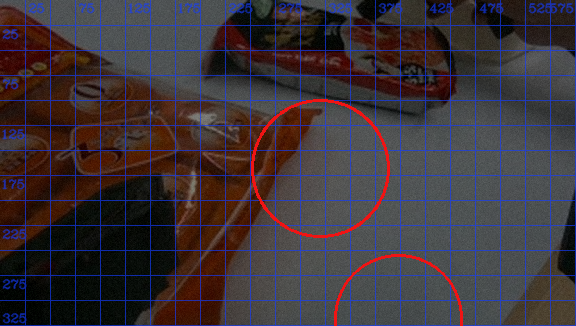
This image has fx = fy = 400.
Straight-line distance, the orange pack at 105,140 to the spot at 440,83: 229 millimetres.
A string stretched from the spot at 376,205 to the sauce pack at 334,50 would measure 155 millimetres.
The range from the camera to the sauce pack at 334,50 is 335 millimetres.
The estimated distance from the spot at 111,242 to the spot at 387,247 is 166 millimetres.
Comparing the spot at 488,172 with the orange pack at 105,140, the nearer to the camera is the orange pack at 105,140.
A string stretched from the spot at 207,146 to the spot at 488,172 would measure 193 millimetres.
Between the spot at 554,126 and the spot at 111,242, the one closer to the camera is the spot at 111,242.
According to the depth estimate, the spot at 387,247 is 212 millimetres from the camera.
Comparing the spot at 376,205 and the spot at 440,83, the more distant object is the spot at 440,83.
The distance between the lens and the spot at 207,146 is 229 millimetres.
